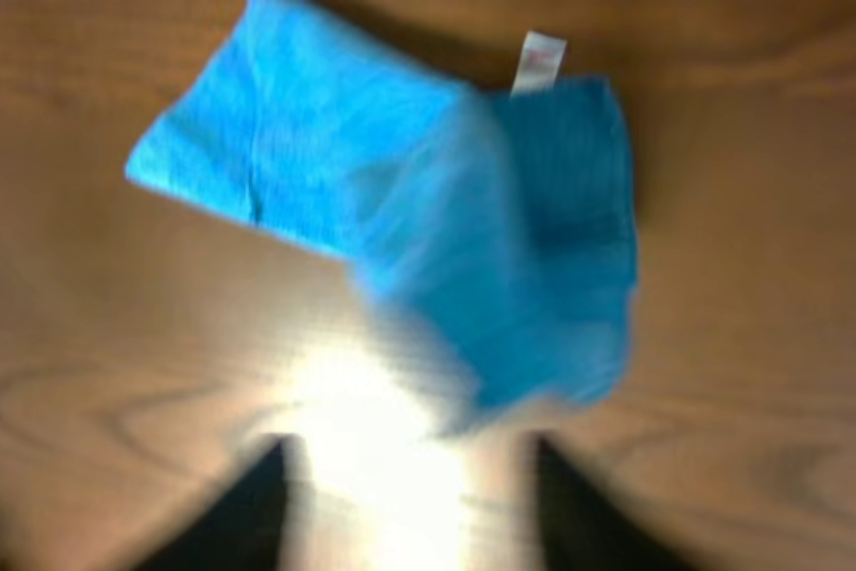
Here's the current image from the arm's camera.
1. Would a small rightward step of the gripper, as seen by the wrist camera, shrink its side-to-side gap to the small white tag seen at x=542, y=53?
Yes.
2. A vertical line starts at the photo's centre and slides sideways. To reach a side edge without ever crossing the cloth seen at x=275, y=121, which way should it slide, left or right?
Right.
